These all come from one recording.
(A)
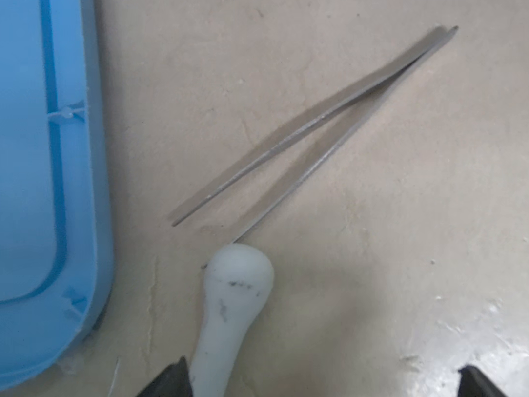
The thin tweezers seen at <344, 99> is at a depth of 5 inches.
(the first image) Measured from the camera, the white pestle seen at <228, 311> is 5 inches away.
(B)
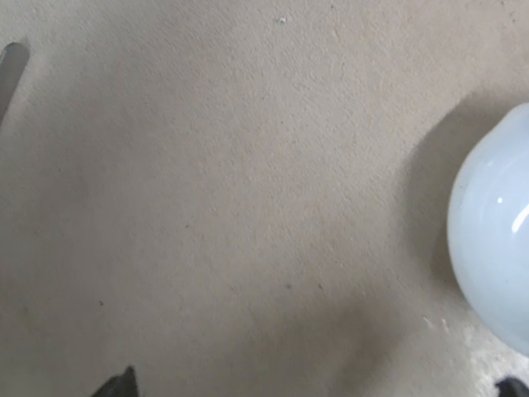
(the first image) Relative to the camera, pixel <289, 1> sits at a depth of 6 inches.
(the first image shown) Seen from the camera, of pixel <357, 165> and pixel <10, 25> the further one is pixel <10, 25>.
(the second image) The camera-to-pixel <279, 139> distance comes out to 6 inches.
